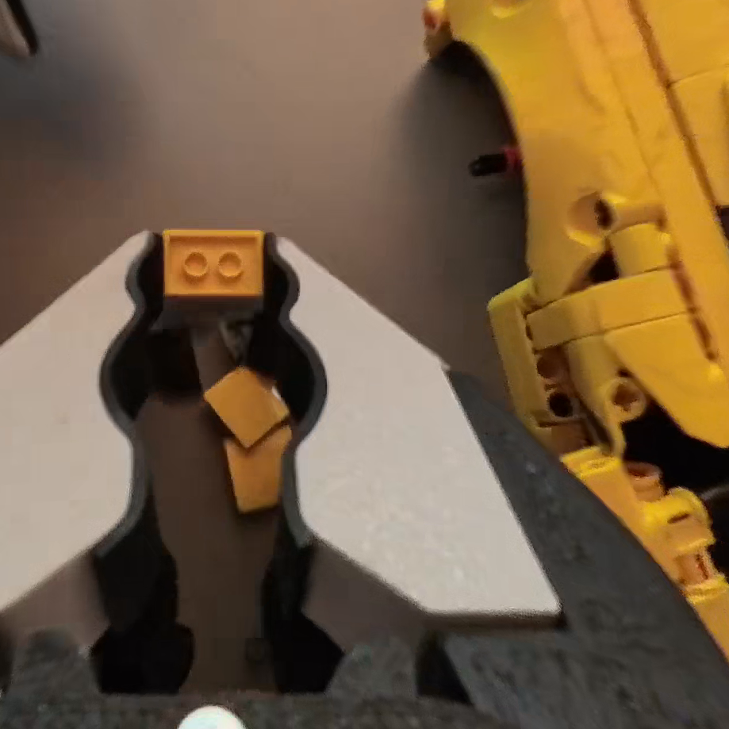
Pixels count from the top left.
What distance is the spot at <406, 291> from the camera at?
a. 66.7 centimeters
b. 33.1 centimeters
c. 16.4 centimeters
c. 16.4 centimeters
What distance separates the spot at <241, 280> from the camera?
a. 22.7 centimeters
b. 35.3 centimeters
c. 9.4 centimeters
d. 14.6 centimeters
d. 14.6 centimeters
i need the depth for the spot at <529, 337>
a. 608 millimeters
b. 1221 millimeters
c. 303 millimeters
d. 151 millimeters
d. 151 millimeters
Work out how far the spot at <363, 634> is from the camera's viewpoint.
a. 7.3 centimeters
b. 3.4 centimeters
a. 7.3 centimeters
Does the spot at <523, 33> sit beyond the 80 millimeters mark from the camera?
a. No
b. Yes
b. Yes
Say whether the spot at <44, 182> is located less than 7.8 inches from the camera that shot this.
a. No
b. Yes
b. Yes
